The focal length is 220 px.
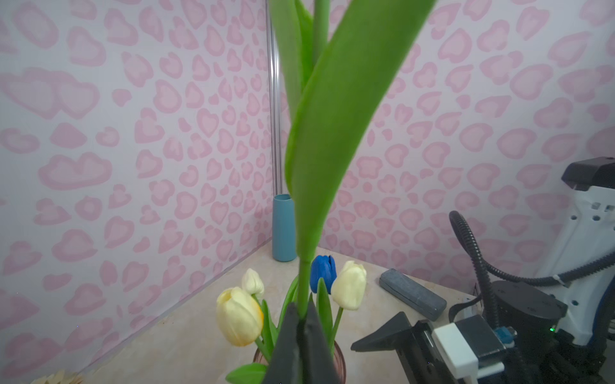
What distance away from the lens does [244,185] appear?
2.602ft

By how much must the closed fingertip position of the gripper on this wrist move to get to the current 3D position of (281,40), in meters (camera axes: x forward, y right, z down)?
(-0.016, -0.006, -0.102)

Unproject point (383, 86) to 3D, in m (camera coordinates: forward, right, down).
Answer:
(0.055, 0.022, -0.025)

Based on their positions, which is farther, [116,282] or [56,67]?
[116,282]

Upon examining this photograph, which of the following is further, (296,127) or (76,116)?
(76,116)

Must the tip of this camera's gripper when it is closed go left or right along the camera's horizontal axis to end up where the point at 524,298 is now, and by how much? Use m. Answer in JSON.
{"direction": "right", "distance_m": 0.256}

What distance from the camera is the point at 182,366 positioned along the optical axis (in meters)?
0.440

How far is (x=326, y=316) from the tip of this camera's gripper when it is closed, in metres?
0.167

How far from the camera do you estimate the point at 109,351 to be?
47.7cm

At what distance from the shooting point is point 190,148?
60.2 centimetres

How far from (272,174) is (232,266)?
0.376m

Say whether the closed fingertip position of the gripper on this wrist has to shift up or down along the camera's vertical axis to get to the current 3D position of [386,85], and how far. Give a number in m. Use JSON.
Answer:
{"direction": "up", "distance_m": 0.077}

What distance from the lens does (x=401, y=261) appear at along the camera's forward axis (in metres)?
0.773

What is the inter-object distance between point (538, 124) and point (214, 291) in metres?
0.946

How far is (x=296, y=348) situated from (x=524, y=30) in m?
0.786

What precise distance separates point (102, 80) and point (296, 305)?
0.580 m

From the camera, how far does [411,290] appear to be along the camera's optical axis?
1.932 ft

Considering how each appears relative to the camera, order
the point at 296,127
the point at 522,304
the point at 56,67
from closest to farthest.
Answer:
the point at 296,127, the point at 522,304, the point at 56,67

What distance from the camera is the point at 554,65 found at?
1.596ft

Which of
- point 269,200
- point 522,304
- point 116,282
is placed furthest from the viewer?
point 269,200

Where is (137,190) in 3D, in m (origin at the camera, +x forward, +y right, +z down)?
(0.503, -0.377, -0.003)

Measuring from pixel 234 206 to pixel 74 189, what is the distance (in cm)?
41.0

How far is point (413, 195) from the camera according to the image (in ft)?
2.308

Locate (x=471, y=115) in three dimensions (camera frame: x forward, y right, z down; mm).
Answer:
(582, 467, -195)

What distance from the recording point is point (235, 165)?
74.5 cm

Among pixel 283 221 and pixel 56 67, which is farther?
pixel 283 221

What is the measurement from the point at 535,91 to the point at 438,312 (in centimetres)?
55.1
